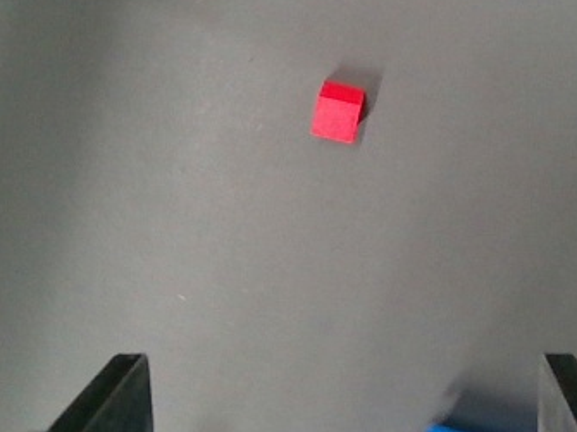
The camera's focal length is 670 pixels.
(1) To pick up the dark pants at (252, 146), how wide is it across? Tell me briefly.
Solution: I'd need a view that shows the dark pants, and this one doesn't.
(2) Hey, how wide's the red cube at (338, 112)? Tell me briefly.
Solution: A gripper closing on the red cube at (338, 112) needs an opening of about 4.1 cm.
